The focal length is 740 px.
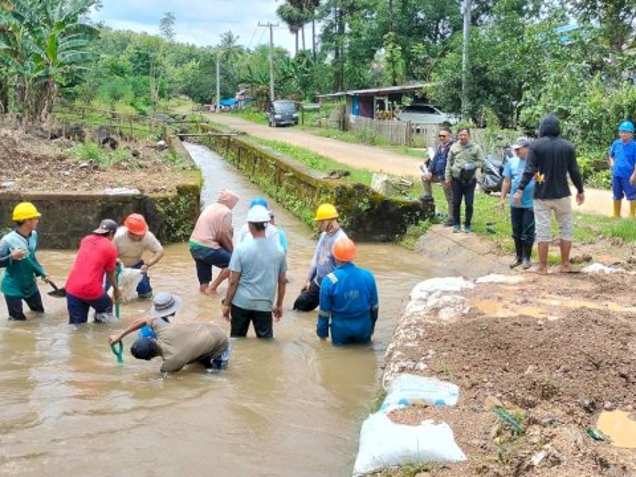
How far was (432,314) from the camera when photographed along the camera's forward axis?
21.6 feet

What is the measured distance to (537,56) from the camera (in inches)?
918

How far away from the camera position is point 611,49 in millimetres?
21567

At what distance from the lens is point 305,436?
5.05 m

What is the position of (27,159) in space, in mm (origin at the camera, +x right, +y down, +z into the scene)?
(-5625, -1525, 14092)

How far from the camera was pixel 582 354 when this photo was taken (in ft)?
16.6

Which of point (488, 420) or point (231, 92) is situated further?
point (231, 92)

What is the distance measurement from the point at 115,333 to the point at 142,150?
41.2ft

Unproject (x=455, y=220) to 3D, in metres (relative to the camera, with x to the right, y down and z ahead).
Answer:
(2.10, -0.27, 11.35)

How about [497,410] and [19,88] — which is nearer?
[497,410]

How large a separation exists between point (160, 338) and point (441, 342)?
2.30m

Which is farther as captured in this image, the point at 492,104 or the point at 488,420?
the point at 492,104

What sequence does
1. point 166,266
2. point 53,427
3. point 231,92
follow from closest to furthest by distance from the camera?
1. point 53,427
2. point 166,266
3. point 231,92

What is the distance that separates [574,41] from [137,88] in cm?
3052

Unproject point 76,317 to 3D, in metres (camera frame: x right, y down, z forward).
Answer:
(-2.45, 0.80, 7.39)

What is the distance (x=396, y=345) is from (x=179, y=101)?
2762 inches

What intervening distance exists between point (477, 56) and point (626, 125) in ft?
52.9

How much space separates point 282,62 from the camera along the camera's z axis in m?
60.3

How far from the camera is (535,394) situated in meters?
4.63

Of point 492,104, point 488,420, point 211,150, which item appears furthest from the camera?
point 211,150

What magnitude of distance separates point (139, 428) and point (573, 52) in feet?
63.4

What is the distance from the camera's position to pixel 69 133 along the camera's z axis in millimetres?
20793

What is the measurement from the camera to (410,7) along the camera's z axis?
139 ft
